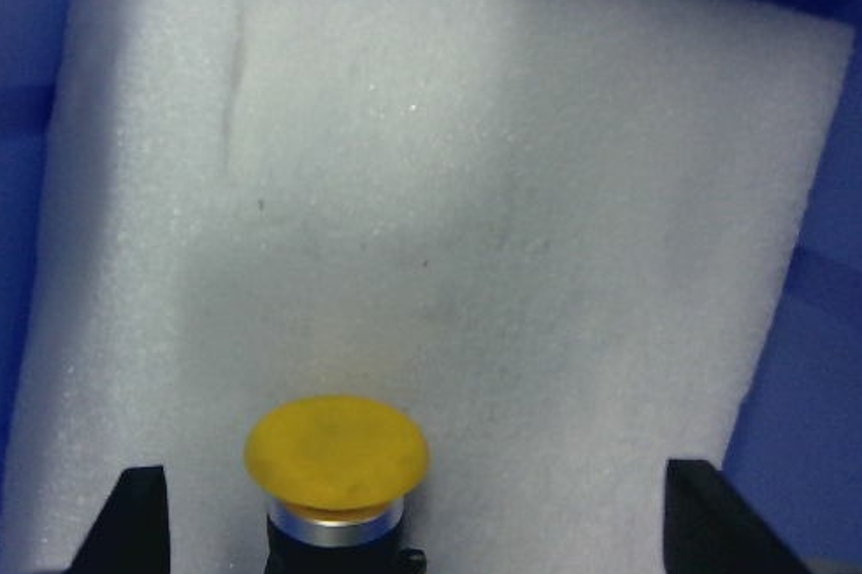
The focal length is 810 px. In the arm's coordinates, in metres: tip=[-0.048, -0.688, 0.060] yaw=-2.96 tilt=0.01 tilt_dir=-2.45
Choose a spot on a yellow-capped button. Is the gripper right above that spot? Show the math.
Yellow-capped button: pixel (336, 452)
Going straight down, the gripper lands at: (408, 472)
Gap right in the picture ≈ -0.015 m
Gap up in the picture ≈ 0.004 m
Picture right, in the arm's axes = (cos(yaw), sin(yaw)) = (cos(-2.96), sin(-2.96)) = (-0.984, -0.181)
Picture up, in the arm's axes = (-sin(yaw), cos(yaw)) = (0.181, -0.984)
Move = gap right × picture right + gap up × picture up = -0.015 × (-0.984, -0.181) + 0.004 × (0.181, -0.984) = (0.015, -0.001) m
New position = tip + move = (-0.048, -0.688) + (0.015, -0.001) = (-0.033, -0.689) m
Distance to move = √(0.015² + (-0.001)²) = 0.015 m
Lined up (within 0.02 m)? 0.015 < 0.02, so yes
